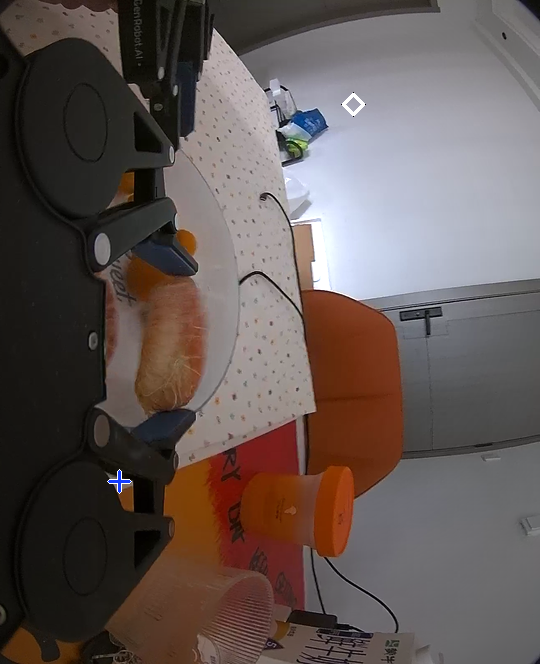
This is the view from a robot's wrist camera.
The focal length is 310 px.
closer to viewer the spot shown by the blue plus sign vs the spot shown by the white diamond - the spot shown by the blue plus sign
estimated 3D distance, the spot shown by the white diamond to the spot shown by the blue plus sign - 238.3 cm
